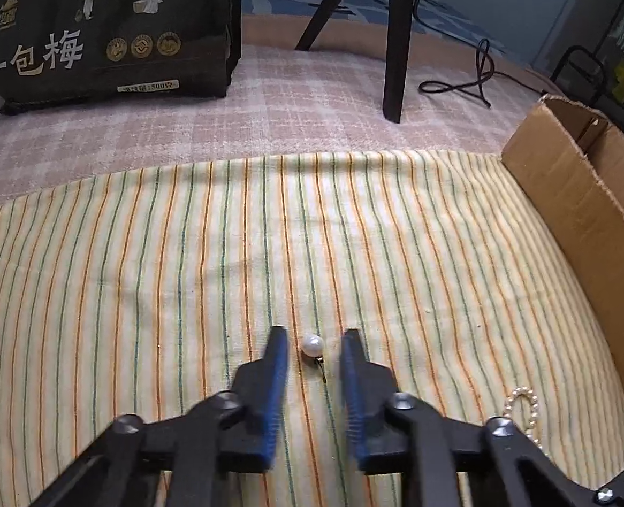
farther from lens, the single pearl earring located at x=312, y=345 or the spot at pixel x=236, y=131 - the spot at pixel x=236, y=131
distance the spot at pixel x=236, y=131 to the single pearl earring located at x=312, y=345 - 14 cm
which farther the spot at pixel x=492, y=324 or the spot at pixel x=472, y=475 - the spot at pixel x=492, y=324
